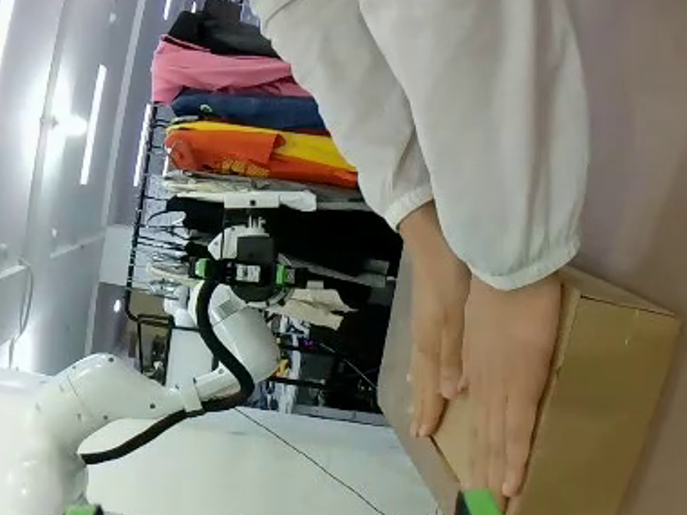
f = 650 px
1. What distance is the box at (595, 420) from the camera at? [cm] Roughly is fine. Reply in plain English.
That's 40 cm.
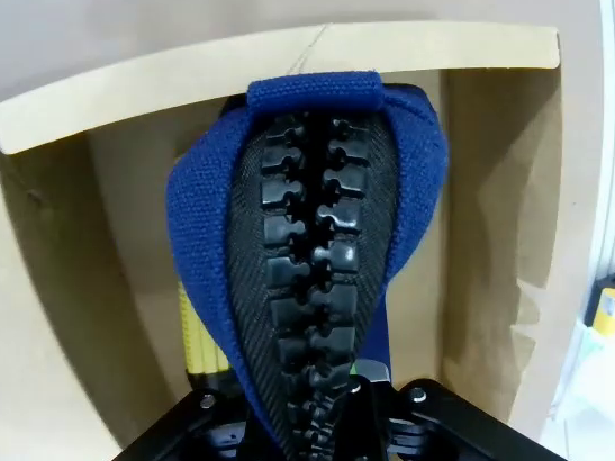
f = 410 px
2. What distance is the box wall at (46, 288) from the camera at? [cm] Roughly is fine. Reply in plain English.
That's 11 cm.
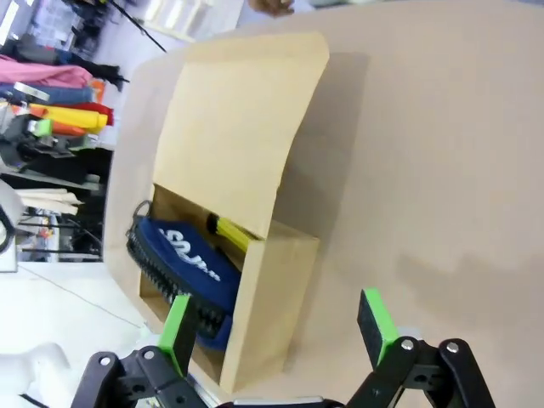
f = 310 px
3. What distance is the surface at (191, 106) from the camera at? [cm] Roughly is fine. Reply in plain English.
That's 37 cm.
